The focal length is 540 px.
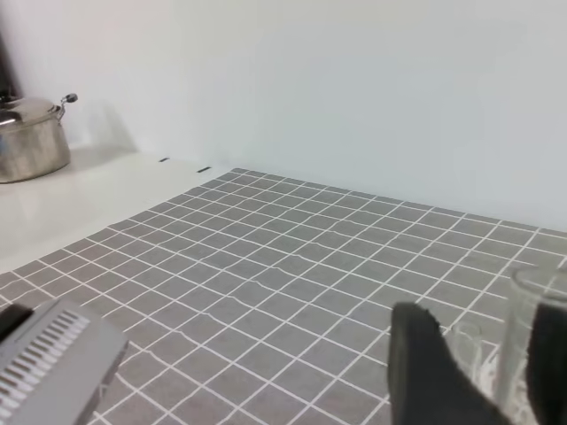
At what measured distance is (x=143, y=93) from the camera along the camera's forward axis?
1145 mm

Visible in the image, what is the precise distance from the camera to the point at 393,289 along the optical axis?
59.0 centimetres

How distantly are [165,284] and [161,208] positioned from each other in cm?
26.0

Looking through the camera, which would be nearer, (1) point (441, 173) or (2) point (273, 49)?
(1) point (441, 173)

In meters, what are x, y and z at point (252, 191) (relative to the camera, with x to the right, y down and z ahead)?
(-0.036, -0.061, 0.909)

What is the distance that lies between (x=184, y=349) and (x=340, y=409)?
0.571ft

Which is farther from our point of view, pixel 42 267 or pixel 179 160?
pixel 179 160

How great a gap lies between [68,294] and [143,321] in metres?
0.132

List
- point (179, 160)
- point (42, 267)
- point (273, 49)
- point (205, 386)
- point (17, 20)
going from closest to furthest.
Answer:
point (205, 386), point (42, 267), point (273, 49), point (179, 160), point (17, 20)

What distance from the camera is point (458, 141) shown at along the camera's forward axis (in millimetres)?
713

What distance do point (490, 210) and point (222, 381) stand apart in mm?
441

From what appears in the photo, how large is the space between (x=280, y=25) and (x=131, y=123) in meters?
0.532

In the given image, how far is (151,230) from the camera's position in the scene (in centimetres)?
81.5

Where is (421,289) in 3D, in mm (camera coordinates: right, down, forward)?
(159, 67, 586)

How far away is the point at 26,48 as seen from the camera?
141.7 cm

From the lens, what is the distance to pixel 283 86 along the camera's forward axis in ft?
2.866

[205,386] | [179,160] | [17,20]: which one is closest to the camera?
[205,386]

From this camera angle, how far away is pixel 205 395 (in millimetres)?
473

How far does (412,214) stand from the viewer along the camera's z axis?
758 millimetres

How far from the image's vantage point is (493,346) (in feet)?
1.601

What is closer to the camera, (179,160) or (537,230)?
(537,230)

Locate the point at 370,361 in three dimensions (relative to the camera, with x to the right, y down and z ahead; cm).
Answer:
(8.7, 12.1, 48.8)

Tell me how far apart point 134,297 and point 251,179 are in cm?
38.7
